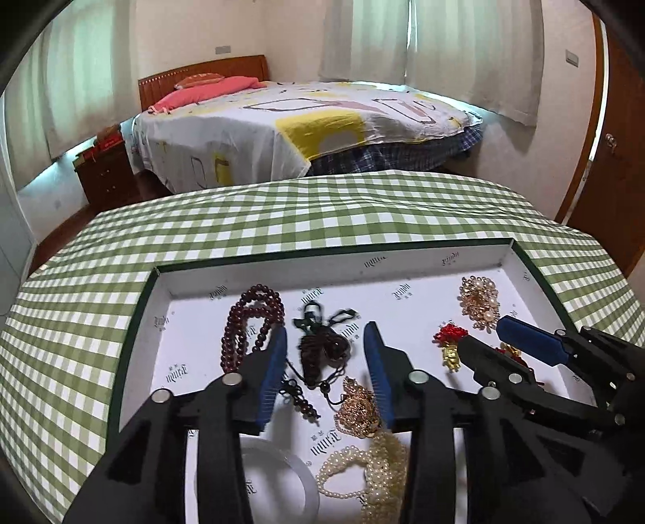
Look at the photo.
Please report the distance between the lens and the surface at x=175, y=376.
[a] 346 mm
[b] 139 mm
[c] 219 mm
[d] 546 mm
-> [b]
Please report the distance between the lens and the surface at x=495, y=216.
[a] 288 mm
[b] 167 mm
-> [a]
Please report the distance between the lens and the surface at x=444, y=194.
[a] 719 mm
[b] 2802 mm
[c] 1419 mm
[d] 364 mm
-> [d]
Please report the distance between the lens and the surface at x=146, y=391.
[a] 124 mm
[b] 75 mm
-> [a]
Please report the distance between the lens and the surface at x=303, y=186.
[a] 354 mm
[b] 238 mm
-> [a]
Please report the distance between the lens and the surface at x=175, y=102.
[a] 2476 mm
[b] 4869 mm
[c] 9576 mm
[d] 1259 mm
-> [d]
